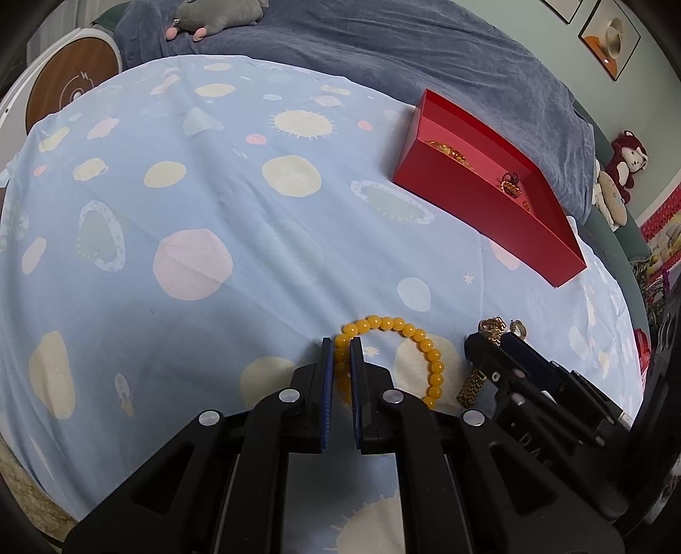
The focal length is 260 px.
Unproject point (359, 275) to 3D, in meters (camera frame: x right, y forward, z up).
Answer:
(0.011, 0.158, 0.001)

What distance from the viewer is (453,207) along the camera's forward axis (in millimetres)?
218

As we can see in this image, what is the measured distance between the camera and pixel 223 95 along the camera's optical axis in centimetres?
23.1

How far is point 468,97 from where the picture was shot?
2.734ft

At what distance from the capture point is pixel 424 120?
1.130 ft

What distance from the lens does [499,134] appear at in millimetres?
327

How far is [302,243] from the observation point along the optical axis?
15.6cm

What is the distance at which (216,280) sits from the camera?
12.7 centimetres

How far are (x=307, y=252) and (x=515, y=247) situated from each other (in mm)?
210

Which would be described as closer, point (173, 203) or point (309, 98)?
point (173, 203)

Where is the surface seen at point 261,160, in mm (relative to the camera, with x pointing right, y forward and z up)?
(-63, 185, 91)

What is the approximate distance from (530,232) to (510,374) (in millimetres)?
166

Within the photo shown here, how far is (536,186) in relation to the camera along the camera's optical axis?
33.1 cm

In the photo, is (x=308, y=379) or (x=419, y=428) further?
(x=308, y=379)

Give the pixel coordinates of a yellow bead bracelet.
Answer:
[408, 331]

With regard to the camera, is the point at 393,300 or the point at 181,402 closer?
the point at 181,402

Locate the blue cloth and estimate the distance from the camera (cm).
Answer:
[255,238], 14.7 cm

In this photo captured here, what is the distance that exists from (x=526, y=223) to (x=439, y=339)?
14.9 centimetres

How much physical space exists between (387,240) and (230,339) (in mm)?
121
